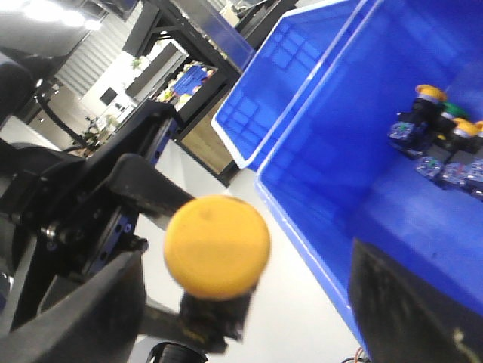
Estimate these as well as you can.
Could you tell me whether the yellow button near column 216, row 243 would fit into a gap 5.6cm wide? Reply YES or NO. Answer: YES
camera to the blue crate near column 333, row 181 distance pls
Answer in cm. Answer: 53.8cm
